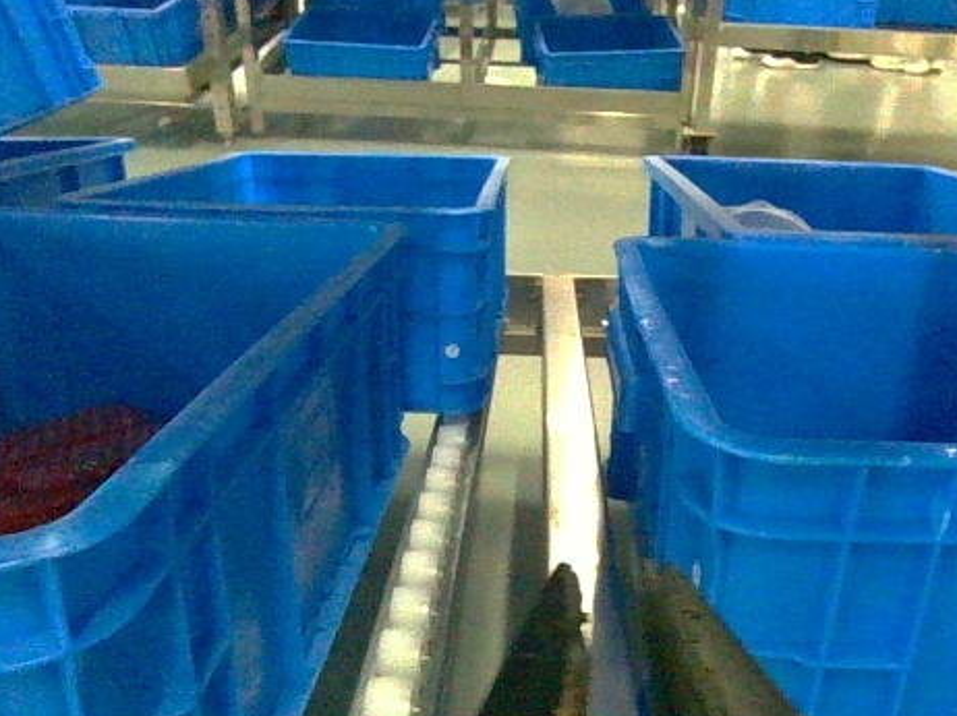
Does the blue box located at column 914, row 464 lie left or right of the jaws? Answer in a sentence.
In this image, the blue box located at column 914, row 464 sits on the gripper's right.
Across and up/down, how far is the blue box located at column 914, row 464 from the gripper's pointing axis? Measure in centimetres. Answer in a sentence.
To center the blue box located at column 914, row 464 on the tool axis, the gripper moves 9.6 centimeters to the right and 6.4 centimeters down.
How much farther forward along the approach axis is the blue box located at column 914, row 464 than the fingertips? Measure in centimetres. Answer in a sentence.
Counting only the direction the gripper points, the blue box located at column 914, row 464 is ahead of the jaw tips by 12.1 centimeters.
